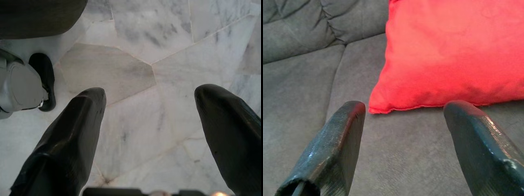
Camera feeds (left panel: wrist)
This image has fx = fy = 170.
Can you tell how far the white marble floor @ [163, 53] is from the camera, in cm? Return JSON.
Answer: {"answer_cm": 65.3}
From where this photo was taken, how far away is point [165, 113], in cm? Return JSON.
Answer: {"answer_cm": 71.1}
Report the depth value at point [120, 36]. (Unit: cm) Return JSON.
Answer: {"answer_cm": 59.6}
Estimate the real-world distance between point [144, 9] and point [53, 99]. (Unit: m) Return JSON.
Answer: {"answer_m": 0.455}
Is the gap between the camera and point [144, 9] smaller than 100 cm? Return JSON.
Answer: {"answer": true}
